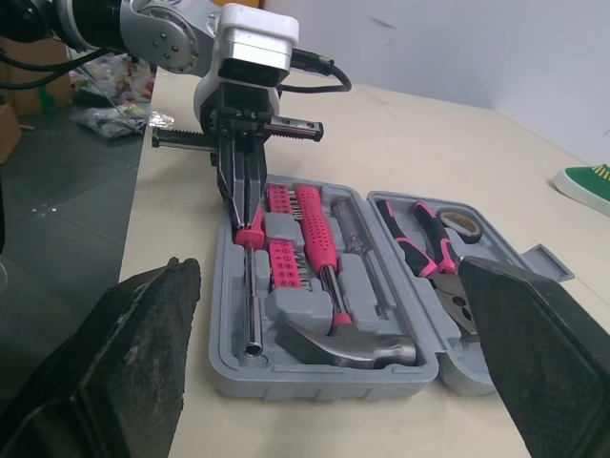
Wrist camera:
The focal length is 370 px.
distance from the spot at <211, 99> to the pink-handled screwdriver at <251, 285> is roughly 5.4 inches
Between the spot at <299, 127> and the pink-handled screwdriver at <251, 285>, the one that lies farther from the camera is the spot at <299, 127>.
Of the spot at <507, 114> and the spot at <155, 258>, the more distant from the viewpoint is the spot at <507, 114>.
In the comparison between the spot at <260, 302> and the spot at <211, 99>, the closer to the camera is the spot at <260, 302>.
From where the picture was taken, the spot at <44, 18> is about 11.2 inches away.
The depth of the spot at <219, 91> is 9.9 inches.
